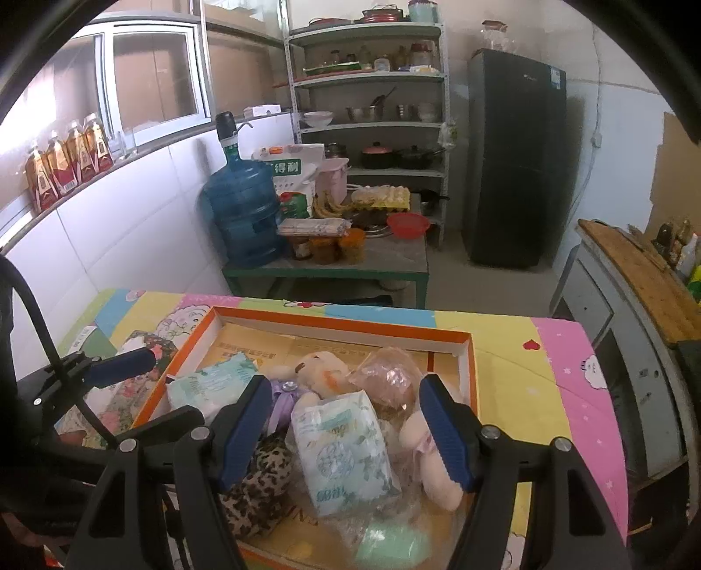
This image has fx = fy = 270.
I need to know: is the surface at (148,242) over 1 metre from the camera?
no
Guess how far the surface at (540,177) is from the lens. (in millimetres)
1226 millimetres from the camera.
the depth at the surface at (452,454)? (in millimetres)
That's 75 millimetres.
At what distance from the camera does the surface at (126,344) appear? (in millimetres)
The surface at (126,344) sits about 234 millimetres away.
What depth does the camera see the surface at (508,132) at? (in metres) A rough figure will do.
It's roughly 1.10 metres from the lens.
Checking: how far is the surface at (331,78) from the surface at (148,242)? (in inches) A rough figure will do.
58 inches or so.
